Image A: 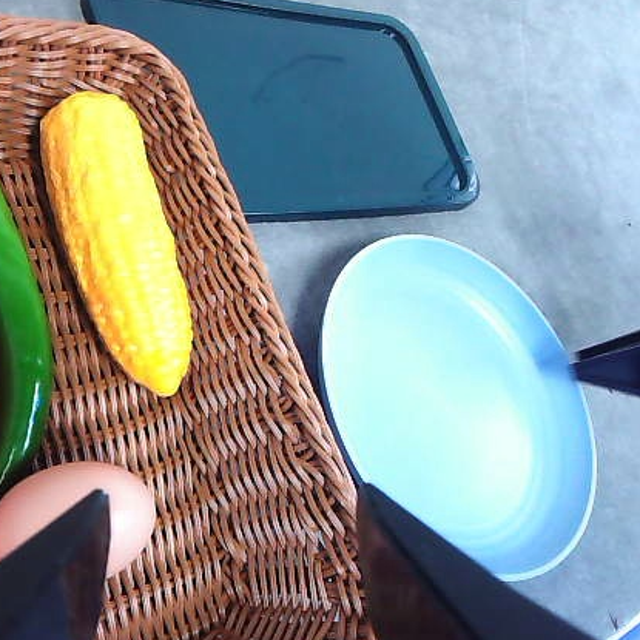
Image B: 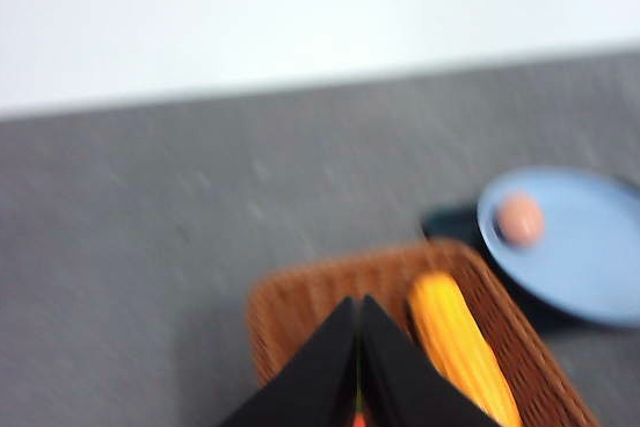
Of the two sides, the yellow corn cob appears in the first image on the left.
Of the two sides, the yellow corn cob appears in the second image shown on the right.
